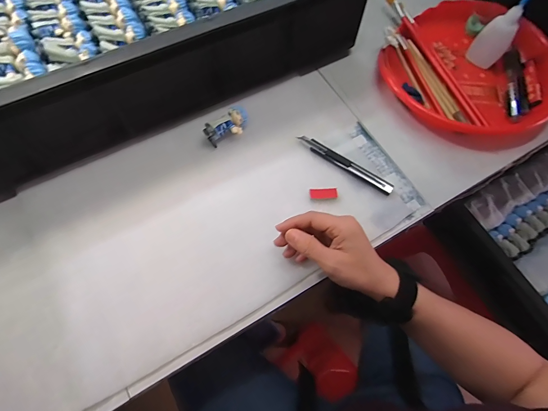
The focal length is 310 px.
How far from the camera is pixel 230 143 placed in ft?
1.36

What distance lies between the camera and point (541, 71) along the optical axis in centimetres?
45.3

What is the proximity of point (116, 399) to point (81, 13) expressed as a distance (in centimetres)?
45.7

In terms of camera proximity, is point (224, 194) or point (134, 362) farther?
point (224, 194)

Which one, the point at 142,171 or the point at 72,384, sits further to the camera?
the point at 142,171

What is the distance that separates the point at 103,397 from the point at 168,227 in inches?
7.16

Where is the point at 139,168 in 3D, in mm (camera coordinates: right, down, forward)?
(-176, -48, 408)

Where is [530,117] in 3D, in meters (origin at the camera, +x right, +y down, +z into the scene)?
(0.359, -0.123, 0.437)

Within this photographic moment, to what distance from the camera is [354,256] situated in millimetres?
308

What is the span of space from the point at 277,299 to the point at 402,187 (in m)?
0.21

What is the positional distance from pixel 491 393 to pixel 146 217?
16.46 inches

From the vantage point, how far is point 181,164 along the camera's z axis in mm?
411

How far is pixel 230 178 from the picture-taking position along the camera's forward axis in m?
0.40

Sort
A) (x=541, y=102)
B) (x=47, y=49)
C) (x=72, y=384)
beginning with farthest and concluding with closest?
(x=541, y=102), (x=47, y=49), (x=72, y=384)

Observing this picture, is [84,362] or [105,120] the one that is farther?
[105,120]

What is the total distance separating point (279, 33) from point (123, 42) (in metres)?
0.20

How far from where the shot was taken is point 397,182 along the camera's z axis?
15.99 inches

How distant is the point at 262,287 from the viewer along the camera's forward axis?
1.157 ft

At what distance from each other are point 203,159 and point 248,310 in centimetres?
20.0

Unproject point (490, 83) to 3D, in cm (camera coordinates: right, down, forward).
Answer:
(31.9, -17.9, 46.0)

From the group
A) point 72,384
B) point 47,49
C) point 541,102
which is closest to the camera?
point 72,384

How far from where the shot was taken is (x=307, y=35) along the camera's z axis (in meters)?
0.44

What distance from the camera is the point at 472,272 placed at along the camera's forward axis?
56.9 cm
